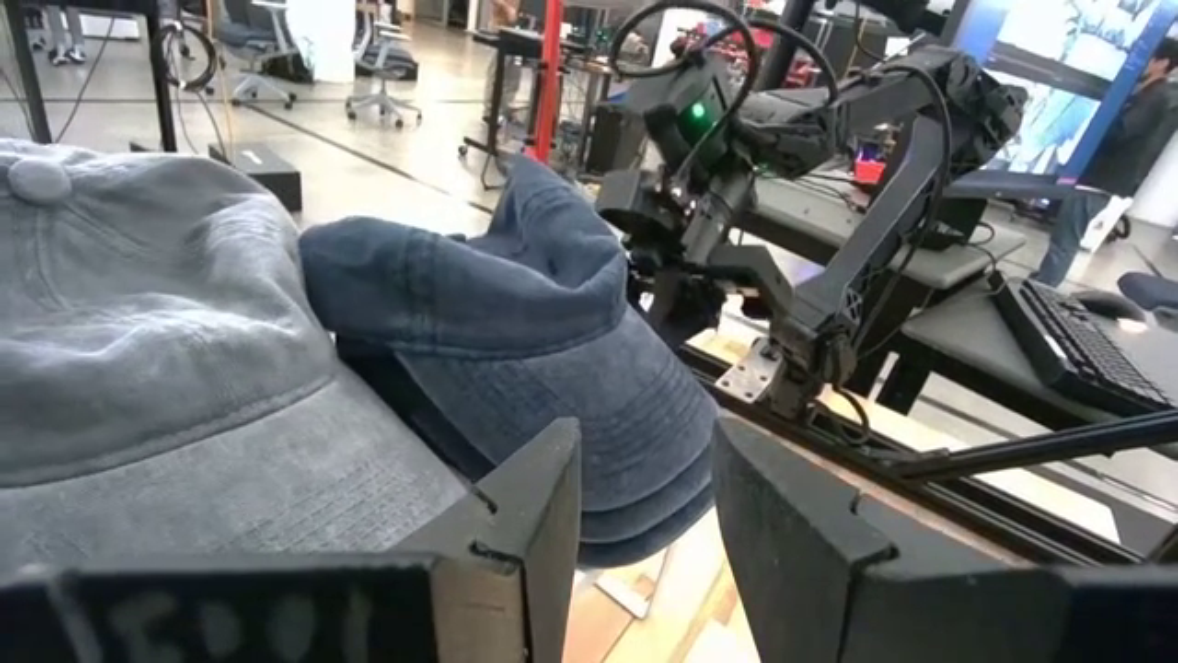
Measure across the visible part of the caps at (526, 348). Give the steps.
Actual span ~ 12.4 cm
Endpoints: (449, 432), (620, 247)
Span in the image = sqrt((620 - 449)**2 + (432 - 247)**2) = 252 px
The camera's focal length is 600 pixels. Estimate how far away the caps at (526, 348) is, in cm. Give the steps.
Depth = focal length * actual span / span in the image = 600 * 12.4 / 252 = 29.5 cm
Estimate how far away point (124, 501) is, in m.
0.166
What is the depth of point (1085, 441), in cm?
52.0
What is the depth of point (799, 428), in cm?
67.5
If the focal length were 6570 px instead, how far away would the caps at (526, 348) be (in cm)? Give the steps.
Depth = focal length * actual span / span in the image = 6570 * 12.4 / 252 = 323.3 cm
